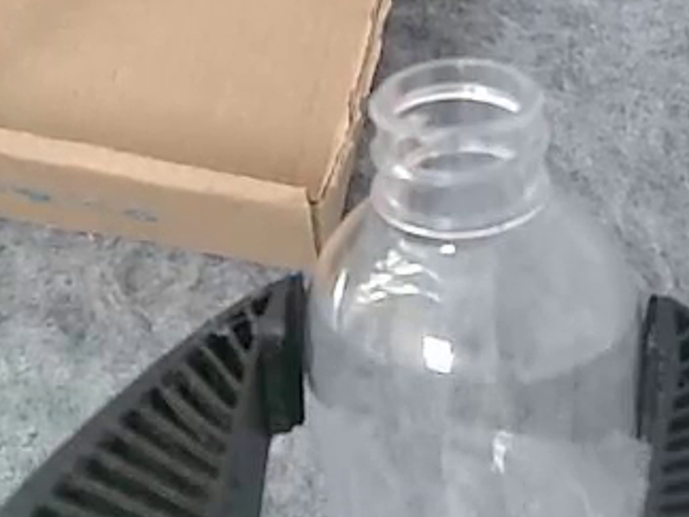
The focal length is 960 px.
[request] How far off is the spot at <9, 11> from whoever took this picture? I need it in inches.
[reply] 11 inches
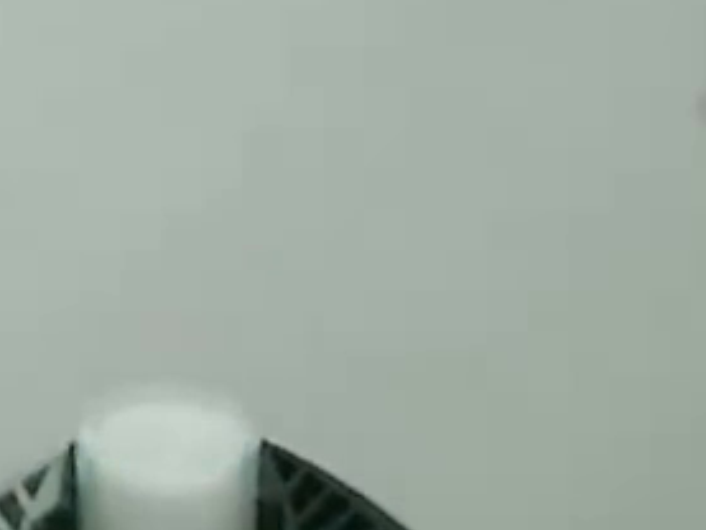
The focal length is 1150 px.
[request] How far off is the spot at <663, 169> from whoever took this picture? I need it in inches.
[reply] 20 inches
